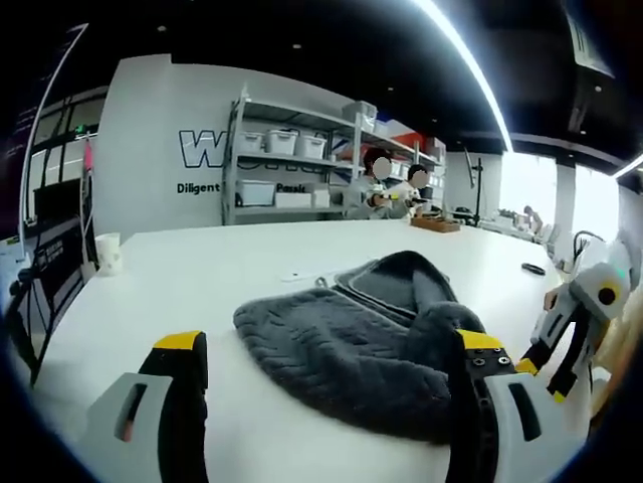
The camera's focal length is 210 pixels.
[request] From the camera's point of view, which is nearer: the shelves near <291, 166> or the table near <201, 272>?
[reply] Closer: the table
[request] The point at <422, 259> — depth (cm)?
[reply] It's 39.6 cm away.
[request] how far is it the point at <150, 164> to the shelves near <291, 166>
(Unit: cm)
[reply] Around 187.6 cm.
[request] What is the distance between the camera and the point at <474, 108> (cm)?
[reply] That's 267.2 cm.
